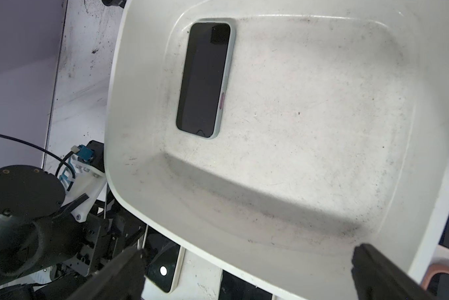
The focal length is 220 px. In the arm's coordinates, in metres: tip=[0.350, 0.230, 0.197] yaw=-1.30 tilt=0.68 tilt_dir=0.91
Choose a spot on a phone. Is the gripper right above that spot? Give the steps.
Phone: pixel (212, 35)
Where the gripper would land: (315, 190)
Offset right in the image ≈ -0.138 m
Offset up in the image ≈ 0.192 m
Image right, in the arm's axes = (cos(yaw), sin(yaw)) = (cos(-1.30), sin(-1.30)) = (0.267, -0.964)
Image up, in the arm's axes = (-sin(yaw), cos(yaw)) = (0.964, 0.267)
Move = offset right × image right + offset up × image up = -0.138 × (0.267, -0.964) + 0.192 × (0.964, 0.267) = (0.148, 0.184) m
New position = tip + move = (0.350, 0.230) + (0.148, 0.184) = (0.498, 0.414) m
Length of the move = √(0.148² + 0.184²) = 0.236 m
Lined up (within 0.02 m)? 0.236 ≥ 0.02, so no
